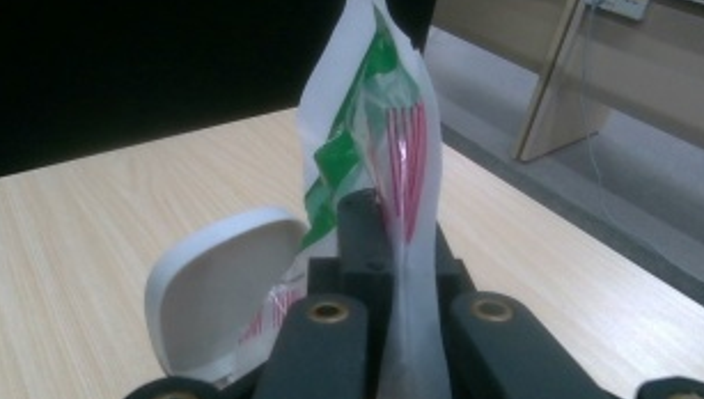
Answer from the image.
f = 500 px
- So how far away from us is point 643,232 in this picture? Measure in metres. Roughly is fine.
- 1.69 m
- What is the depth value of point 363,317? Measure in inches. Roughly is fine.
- 3 in
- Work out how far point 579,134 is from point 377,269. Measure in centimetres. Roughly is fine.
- 218 cm
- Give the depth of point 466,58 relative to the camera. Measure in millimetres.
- 2622 mm
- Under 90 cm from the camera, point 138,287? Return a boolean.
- true
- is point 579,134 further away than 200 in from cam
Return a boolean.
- false
